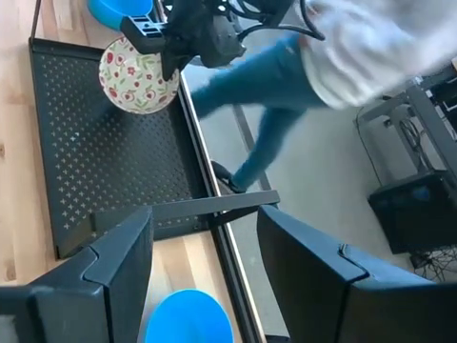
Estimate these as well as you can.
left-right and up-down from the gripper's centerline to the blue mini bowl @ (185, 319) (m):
left by 0.01, down by 0.26
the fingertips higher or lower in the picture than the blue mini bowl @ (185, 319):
higher
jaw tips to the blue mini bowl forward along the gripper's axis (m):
0.20
